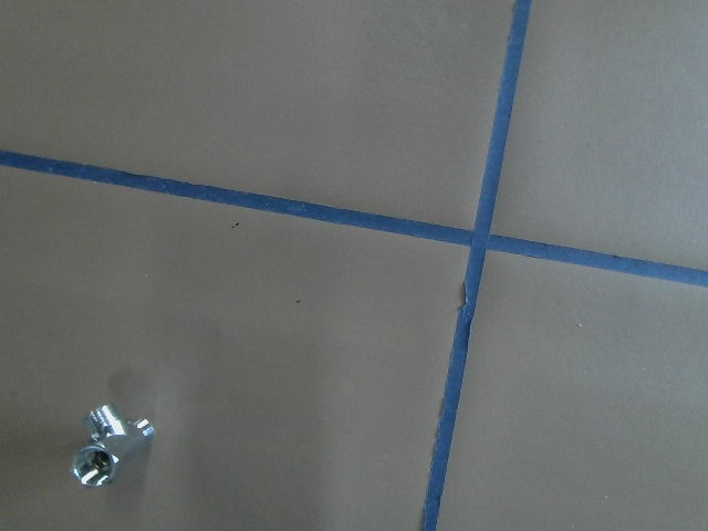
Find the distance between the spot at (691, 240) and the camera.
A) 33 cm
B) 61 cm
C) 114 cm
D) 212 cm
A) 33 cm
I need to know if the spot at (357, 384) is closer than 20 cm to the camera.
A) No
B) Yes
A) No
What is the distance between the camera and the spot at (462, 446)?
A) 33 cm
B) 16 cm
A) 33 cm
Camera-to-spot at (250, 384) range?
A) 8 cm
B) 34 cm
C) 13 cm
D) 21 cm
B) 34 cm
